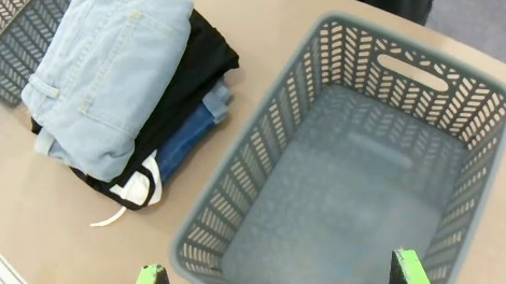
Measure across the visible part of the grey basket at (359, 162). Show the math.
Actual size: about 22.0 cm
Opposite edges: (246, 129), (465, 252)
Apparent size = sqrt((465 - 246)^2 + (252 - 129)^2) = 251 px
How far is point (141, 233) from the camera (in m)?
0.446
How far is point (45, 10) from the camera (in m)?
0.491
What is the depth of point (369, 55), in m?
0.422
